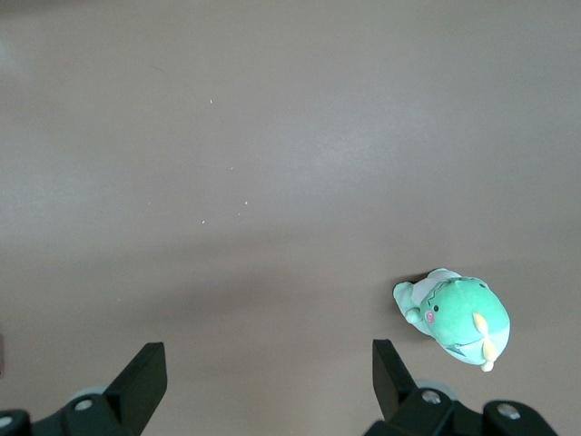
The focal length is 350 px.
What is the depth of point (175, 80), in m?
0.58
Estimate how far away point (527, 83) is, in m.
0.57
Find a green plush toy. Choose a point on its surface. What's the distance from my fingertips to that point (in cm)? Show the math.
Where the fingertips would meet: pixel (269, 347), depth ≈ 16.4 cm
Green plush toy: pixel (452, 308), depth ≈ 44.2 cm
Ahead = object depth − fingertip depth = 44.2 − 16.4 = 27.8 cm
Right of the fingertips ≈ 21.3 cm
Down from the fingertips ≈ 5.3 cm
Distance = √(ahead² + right² + down²) = √(27.8² + 21.3² + 5.3²) = 35.4 cm
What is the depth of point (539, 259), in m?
0.60
